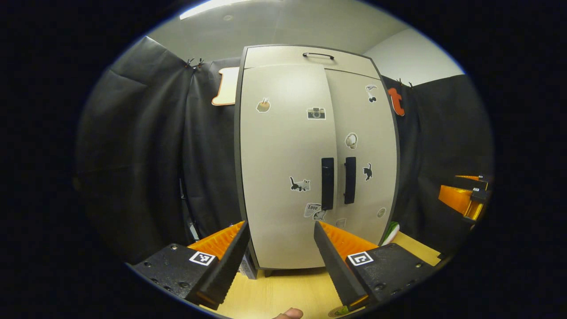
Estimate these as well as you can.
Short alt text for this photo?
Gripper facing a closed, stickered cabinet
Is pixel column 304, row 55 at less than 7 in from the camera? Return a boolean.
False
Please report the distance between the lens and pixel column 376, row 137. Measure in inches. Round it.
14
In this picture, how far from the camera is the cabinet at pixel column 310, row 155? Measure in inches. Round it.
13
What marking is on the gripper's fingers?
Each finger carries a square black-and-white marker tag.
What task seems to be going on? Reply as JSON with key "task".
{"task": "possibly approaching the cabinet to open its doors"}
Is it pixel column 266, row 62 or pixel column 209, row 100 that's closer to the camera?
pixel column 266, row 62
